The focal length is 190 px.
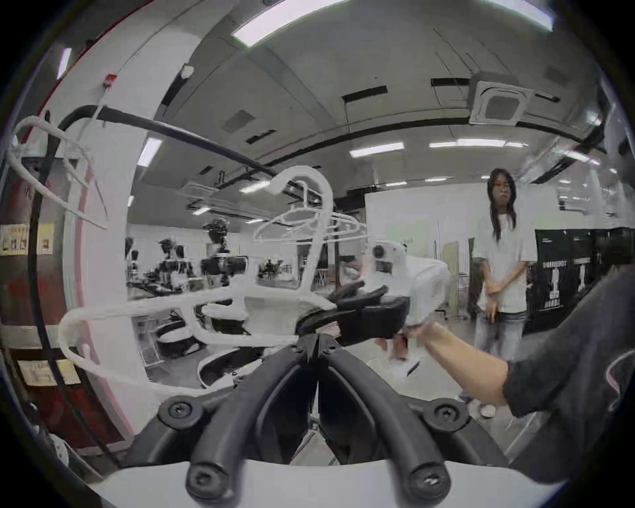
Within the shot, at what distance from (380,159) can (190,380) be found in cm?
604.2

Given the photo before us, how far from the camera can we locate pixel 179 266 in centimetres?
196.8

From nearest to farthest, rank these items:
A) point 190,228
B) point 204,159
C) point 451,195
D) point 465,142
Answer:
1. point 465,142
2. point 451,195
3. point 204,159
4. point 190,228

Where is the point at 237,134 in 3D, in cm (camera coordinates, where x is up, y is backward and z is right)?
(318.8, -404.0, -212.5)

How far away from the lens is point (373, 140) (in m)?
4.081

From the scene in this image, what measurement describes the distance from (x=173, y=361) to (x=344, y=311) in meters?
2.631

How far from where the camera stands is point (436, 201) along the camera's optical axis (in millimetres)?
4017

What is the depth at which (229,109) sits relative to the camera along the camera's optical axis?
10.120 ft

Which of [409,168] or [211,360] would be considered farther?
[409,168]

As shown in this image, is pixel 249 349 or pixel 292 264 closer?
pixel 249 349

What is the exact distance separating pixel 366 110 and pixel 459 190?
9.810 ft

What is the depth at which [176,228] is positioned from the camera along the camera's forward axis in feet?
16.007

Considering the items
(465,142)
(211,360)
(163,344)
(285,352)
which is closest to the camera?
(285,352)

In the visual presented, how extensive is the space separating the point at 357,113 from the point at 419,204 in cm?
274.2

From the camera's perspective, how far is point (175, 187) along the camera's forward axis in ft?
15.261

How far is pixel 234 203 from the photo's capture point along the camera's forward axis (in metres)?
6.039

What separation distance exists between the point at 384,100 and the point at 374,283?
4.590 meters

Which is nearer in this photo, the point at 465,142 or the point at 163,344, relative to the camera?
the point at 163,344

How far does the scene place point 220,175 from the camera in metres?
4.786

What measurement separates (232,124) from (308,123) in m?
1.883

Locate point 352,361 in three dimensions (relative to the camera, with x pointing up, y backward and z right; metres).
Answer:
(-0.048, -0.075, 0.016)

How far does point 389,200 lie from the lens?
484.9cm

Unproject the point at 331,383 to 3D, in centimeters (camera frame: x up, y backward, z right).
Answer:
(-5.7, -7.1, 0.6)
